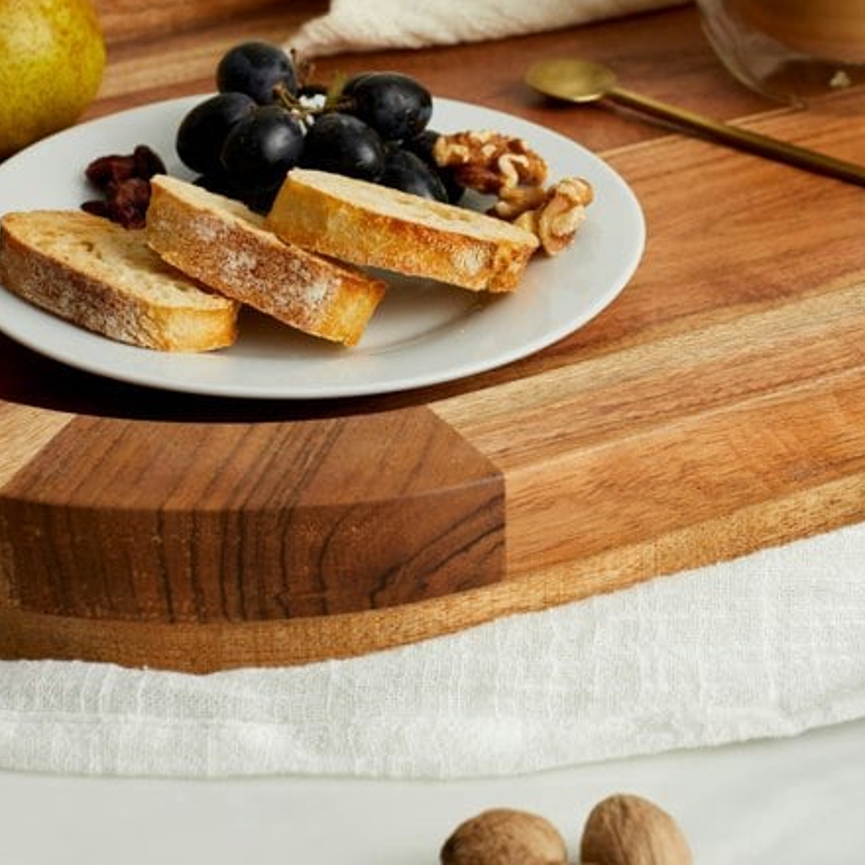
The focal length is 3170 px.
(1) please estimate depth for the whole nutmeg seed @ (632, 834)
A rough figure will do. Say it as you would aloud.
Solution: Six hundred fifty-one millimetres.
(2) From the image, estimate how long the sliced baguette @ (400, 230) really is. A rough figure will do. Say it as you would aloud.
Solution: Sixty-three millimetres.
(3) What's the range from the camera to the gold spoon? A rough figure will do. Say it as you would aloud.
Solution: Eight hundred ninety-three millimetres.
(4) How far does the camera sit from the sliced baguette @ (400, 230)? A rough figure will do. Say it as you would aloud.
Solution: Seven hundred sixty-one millimetres.
